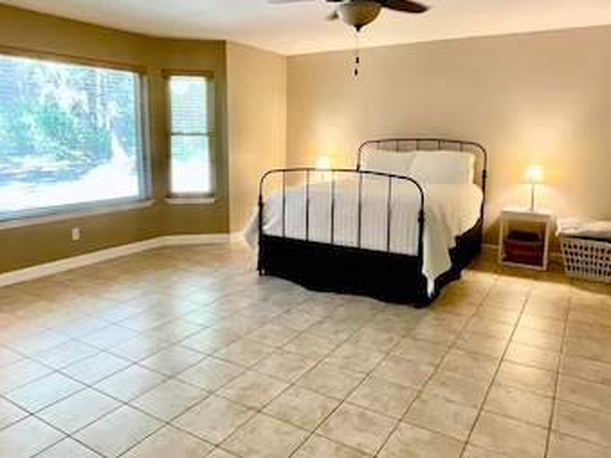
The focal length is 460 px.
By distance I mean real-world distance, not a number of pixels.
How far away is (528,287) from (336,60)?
3620 millimetres

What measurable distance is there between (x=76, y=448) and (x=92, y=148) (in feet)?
11.3

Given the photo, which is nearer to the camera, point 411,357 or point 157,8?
point 411,357

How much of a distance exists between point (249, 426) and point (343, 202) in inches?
82.5

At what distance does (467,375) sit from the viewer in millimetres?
2756

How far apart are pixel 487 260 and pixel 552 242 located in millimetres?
677

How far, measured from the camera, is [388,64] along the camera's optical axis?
5.59 m

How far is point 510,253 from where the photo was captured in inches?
194

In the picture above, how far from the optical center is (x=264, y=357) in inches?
115

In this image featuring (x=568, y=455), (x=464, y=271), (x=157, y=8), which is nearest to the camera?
(x=568, y=455)

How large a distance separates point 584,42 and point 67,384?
5273 millimetres

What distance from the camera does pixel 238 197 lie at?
5.86m

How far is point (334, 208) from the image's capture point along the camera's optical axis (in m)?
3.95

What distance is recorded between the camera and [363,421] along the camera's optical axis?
233 centimetres

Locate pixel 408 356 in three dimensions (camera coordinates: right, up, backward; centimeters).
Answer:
(64, -79, -298)

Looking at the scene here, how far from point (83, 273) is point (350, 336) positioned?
9.47ft

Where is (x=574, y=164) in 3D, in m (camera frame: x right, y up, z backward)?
(2.76, 0.68, -4.76)

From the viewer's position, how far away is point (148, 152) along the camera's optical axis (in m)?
5.30

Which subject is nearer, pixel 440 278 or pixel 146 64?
pixel 440 278

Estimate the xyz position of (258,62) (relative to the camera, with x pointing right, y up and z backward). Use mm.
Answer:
(-615, 2172, -5832)

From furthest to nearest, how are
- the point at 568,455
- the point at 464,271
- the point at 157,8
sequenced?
the point at 464,271 > the point at 157,8 > the point at 568,455

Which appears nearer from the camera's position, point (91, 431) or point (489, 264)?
point (91, 431)

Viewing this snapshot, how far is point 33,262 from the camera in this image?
442cm
